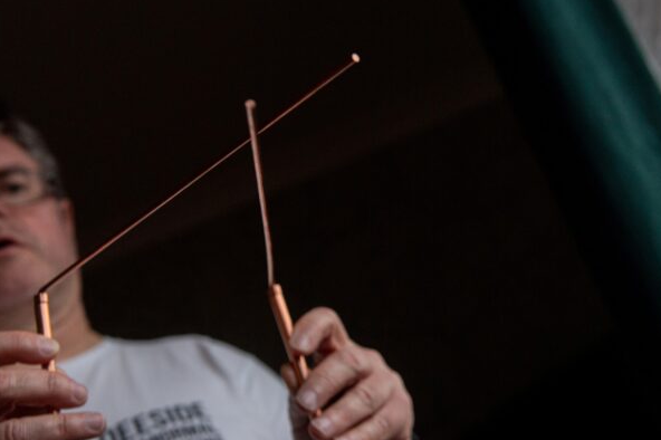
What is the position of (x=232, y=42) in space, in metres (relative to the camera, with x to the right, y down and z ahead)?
(-0.13, -0.23, 1.09)

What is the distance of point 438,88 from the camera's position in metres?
1.01

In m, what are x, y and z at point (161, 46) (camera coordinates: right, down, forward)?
(-0.22, -0.23, 1.12)

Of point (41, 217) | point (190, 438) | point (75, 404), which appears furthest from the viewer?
point (41, 217)

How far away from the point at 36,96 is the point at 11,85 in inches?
1.4

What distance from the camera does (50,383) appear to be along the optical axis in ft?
1.34

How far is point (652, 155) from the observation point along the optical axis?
504 millimetres

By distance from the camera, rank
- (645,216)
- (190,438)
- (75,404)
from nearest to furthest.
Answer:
(75,404) → (645,216) → (190,438)

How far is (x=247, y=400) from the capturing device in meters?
0.69

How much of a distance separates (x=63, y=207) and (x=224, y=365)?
26cm

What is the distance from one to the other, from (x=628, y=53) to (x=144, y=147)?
0.72 m

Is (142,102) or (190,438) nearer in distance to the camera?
(190,438)

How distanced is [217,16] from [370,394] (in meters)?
0.75

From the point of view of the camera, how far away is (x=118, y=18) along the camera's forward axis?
1.12 m

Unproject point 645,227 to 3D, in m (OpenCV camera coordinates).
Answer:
(0.18, 0.00, 0.48)

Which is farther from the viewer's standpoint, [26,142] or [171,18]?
[171,18]

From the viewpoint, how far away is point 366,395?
476 millimetres

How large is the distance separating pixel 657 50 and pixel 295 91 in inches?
17.0

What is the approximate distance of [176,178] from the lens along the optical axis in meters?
1.05

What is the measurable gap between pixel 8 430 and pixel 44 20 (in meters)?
0.84

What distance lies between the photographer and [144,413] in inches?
25.4

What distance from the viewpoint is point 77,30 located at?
1133 mm

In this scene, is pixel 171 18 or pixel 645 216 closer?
pixel 645 216
